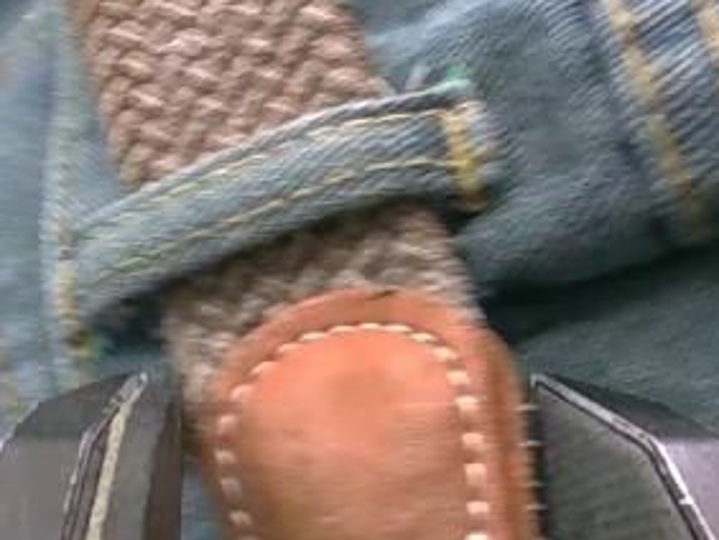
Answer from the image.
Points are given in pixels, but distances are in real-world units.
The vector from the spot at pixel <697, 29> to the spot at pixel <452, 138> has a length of 0.024 m.
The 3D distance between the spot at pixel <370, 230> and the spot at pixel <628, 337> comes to 0.028 m.
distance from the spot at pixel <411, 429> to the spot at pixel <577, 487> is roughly 0.016 m
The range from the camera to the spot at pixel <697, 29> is 0.097 m.
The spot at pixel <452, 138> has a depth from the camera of 0.102 m.
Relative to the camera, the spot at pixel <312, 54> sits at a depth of 0.111 m.
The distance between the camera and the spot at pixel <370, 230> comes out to 0.100 m.
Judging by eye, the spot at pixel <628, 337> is 0.104 m from the camera.
